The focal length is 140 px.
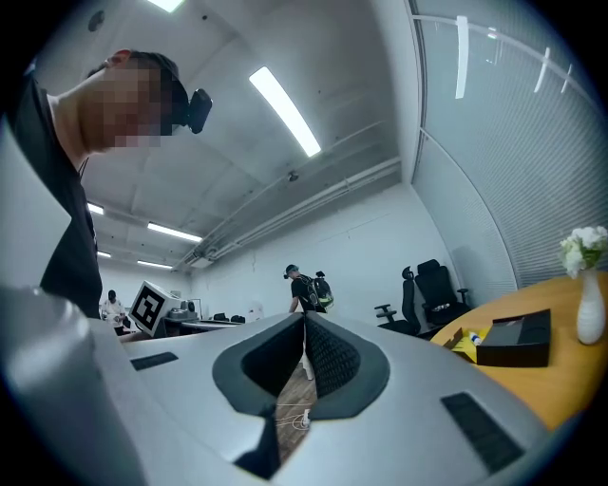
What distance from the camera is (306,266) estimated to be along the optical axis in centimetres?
285.1

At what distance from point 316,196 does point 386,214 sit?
4.157 ft

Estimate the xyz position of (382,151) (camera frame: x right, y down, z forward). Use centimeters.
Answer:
(152.5, -180.0, 236.5)

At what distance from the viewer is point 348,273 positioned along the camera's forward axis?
2.415 meters

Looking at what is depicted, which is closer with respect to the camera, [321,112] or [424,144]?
[424,144]

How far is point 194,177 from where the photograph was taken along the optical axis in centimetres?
240.8

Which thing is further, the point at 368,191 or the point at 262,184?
the point at 262,184

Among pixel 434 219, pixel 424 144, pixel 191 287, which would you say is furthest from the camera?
pixel 191 287

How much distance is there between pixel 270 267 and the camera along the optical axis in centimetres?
329.6

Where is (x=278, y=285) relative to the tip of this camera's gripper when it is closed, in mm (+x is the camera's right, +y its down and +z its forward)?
(-563, 882, 2941)

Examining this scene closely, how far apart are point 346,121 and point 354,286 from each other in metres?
2.874

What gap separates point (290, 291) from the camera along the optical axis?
2873mm

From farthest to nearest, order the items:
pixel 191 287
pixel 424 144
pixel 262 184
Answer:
pixel 191 287 > pixel 262 184 > pixel 424 144

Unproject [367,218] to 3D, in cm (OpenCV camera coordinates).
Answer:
(113.3, -43.3, 248.7)

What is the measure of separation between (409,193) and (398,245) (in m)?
0.985

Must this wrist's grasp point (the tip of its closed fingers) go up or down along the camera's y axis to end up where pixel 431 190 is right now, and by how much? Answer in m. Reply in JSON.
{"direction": "up", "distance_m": 0.737}

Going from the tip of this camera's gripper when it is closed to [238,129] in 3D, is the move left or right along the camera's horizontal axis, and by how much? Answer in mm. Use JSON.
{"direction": "left", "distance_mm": 1097}

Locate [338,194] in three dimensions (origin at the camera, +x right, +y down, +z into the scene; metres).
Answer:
(0.593, -0.853, 2.430)

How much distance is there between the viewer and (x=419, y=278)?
178.4 centimetres

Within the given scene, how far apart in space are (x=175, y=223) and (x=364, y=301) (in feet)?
16.507

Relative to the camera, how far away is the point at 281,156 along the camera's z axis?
2.550m

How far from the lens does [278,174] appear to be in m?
2.905

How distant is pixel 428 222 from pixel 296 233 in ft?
8.260

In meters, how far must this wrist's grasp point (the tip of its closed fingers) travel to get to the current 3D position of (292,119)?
1.808

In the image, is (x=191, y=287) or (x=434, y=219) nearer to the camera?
(x=434, y=219)

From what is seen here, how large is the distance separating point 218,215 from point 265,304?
2.626 meters

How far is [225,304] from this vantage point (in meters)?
3.788
